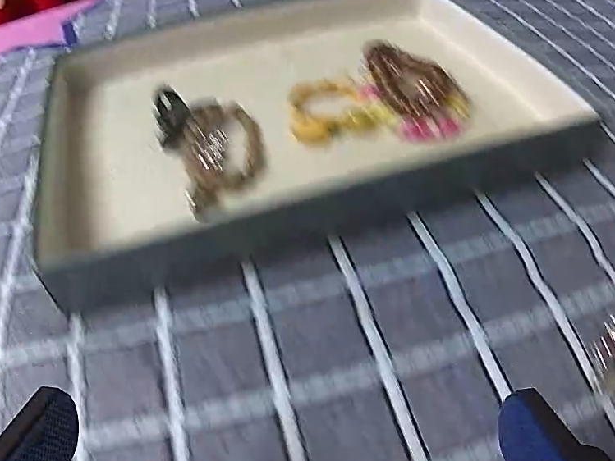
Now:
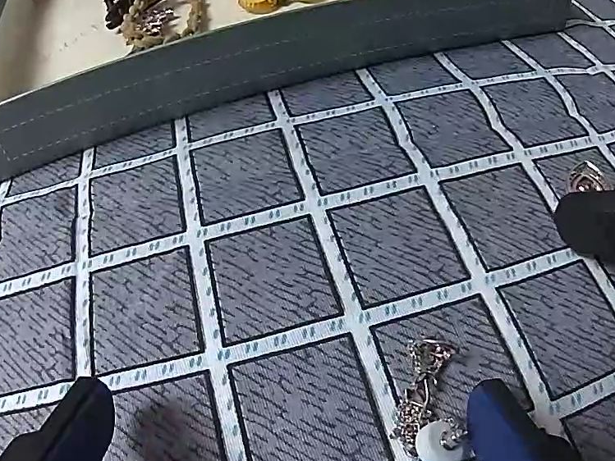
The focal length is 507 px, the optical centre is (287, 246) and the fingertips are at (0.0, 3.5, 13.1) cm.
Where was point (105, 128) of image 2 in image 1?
[175, 266]
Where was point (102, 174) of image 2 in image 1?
[183, 330]
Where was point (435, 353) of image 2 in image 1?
out of view
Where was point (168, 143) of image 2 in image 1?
[241, 292]
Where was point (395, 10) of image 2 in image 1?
[445, 163]
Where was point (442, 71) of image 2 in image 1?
[485, 218]
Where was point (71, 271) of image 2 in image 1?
[166, 426]
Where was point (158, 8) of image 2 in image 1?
[215, 136]
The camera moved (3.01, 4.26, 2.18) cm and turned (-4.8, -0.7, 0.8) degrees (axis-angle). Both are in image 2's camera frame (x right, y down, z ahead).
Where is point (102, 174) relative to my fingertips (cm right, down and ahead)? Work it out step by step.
Same point in image 1: (183, 330)
Lens distortion: small
With the camera's turn undone = (183, 330) rotated by (4.8, 0.7, -0.8) degrees = (191, 288)
Parallax in y = 288 − 174 = 114 px
Pixels from centre = 288 − 246 = 42 px
Depth = (focal length × move down − pixels from centre × move ahead) ÷ parallax = (507 × 4.26 − 42 × 2.18) ÷ 114 = (2159.82 − 91.56) ÷ 114 = 2068.26 ÷ 114 = 18.1 cm
Right of the camera ≈ -7.0 cm
Down from the camera ≈ -2.7 cm
Offset = (right, down, depth) − fingertips = (-7.0, -2.7, 18.1) − (0.0, 3.5, 13.1) = (-7.0, -6.2, 5.0) cm
Between the fingers? no
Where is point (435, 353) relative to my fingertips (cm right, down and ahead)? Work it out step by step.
Same point in image 1: out of view, so can't triangulate
Depth ≈ 12.8 cm
Right of the camera ≈ 3.9 cm
Down from the camera ≈ 2.8 cm
Offset = (right, down, depth) − fingertips = (3.9, 2.8, 12.8) − (0.0, 3.5, 13.1) = (3.9, -0.7, -0.3) cm
Between the fingers? maybe
